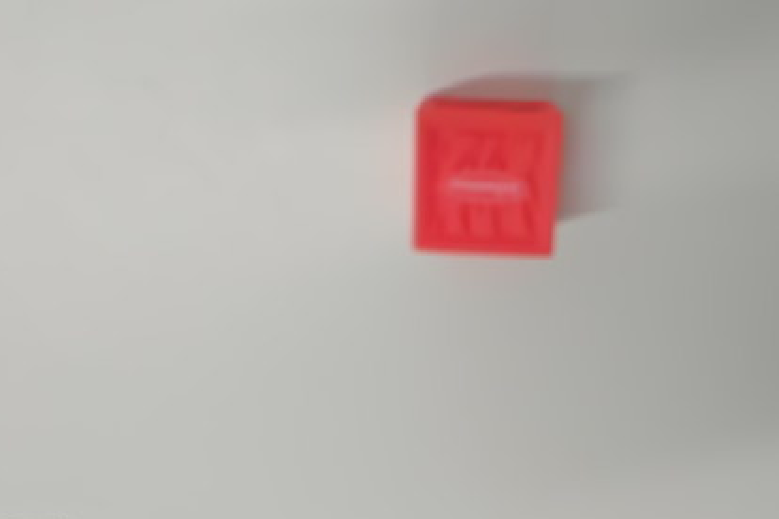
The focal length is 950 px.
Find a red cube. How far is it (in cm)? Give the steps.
Location: (486, 151)
Endpoints: (417, 173), (557, 179)
Span in pixels = sqrt((557 - 417)**2 + (179 - 173)**2) = 140 px
Real span ~ 5.2 cm
Distance = focal length * real span / span in pixels = 950 * 5.2 / 140 = 35.3 cm
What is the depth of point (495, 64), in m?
0.393
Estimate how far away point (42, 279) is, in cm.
42.3
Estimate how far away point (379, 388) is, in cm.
43.5
